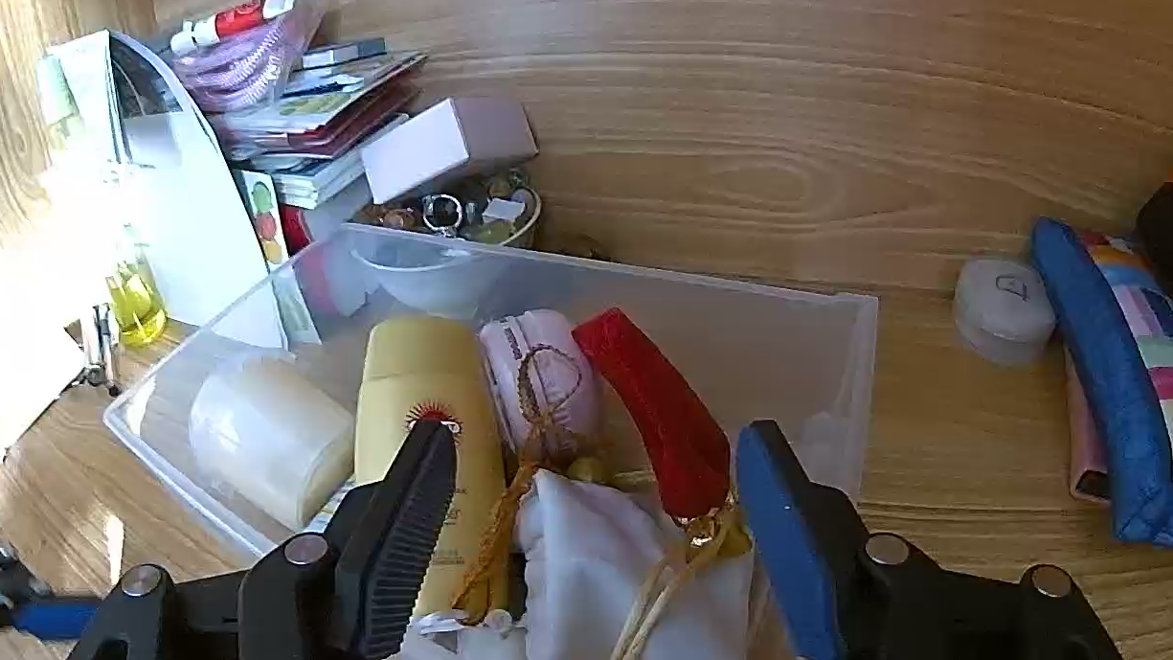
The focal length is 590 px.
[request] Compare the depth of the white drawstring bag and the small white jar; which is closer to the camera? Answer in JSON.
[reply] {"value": "white drawstring bag"}
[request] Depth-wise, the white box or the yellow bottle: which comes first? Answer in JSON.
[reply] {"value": "yellow bottle"}
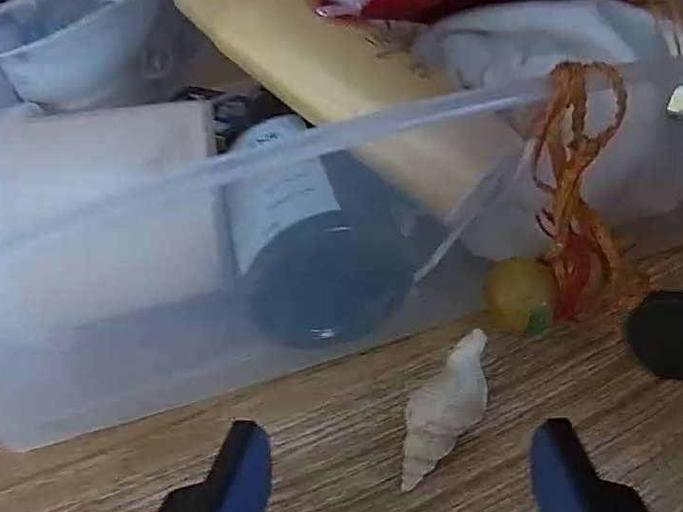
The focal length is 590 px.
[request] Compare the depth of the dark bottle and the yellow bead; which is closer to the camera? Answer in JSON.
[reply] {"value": "dark bottle"}
